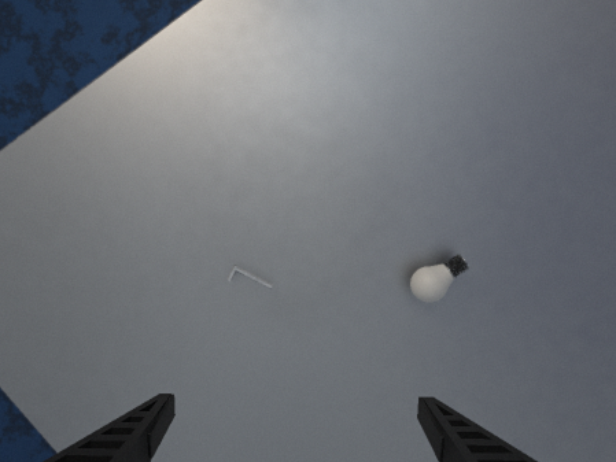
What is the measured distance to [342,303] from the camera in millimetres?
386

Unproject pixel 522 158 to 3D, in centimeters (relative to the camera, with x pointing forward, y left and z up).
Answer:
(37.5, -19.0, 6.4)

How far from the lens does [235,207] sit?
372mm

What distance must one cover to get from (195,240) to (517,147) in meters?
0.299

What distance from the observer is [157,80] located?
358 millimetres

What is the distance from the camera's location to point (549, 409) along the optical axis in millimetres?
405

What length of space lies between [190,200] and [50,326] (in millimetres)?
180

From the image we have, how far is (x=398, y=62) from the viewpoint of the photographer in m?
0.362

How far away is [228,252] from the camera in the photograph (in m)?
0.377

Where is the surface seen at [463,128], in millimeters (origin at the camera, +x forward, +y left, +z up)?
(370, -135, 89)

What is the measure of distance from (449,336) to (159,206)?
295mm

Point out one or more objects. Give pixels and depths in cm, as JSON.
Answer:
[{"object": "bulb", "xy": [436, 278], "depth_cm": 35.5}, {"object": "hex key", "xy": [247, 274], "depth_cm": 37.6}]

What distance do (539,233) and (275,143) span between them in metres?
0.254

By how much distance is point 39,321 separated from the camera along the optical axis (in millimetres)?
379

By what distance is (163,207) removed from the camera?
0.370 meters
